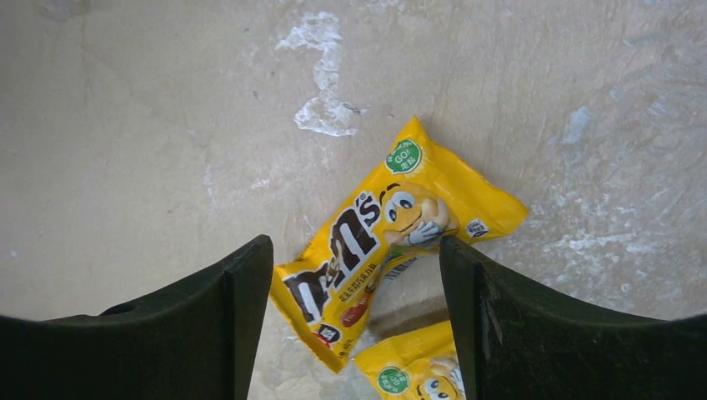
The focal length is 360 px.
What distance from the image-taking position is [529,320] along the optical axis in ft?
0.236

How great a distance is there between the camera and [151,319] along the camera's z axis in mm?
65

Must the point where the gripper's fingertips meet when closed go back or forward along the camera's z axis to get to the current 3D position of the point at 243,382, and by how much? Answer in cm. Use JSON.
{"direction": "back", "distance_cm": 3.7}

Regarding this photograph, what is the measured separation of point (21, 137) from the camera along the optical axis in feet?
0.778

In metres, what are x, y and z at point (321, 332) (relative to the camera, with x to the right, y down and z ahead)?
(-0.019, 0.062, 0.178)

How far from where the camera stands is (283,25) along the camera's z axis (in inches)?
6.89

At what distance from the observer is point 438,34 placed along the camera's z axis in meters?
0.158

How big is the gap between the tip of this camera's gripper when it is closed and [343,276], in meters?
0.021

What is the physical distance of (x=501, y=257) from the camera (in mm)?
174

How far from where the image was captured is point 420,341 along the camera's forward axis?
179 millimetres

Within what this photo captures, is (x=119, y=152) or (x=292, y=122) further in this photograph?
(x=119, y=152)

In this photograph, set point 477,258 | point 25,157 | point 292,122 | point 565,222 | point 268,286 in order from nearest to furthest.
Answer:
point 477,258 < point 268,286 < point 565,222 < point 292,122 < point 25,157

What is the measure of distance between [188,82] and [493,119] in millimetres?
159

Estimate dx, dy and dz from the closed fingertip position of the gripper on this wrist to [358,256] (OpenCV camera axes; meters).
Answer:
(0.001, 0.006, 0.007)

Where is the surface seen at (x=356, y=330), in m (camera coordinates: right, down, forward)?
(-0.002, 0.061, 0.177)

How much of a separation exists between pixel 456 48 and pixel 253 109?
105 millimetres

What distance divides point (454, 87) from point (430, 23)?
30 mm

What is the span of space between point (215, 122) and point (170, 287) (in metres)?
0.128

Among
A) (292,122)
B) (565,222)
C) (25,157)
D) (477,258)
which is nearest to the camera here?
(477,258)

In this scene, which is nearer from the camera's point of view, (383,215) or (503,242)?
(383,215)

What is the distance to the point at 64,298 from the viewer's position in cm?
26.4

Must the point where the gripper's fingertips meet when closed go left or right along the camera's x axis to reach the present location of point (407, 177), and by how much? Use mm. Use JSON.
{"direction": "right", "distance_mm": 21}

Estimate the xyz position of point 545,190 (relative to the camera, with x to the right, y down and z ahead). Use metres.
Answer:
(0.083, -0.007, 0.162)

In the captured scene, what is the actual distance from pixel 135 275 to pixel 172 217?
5.6cm

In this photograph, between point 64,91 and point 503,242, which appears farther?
point 64,91

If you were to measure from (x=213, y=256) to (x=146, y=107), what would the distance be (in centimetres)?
9.5

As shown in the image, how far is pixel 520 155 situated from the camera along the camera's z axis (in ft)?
0.529
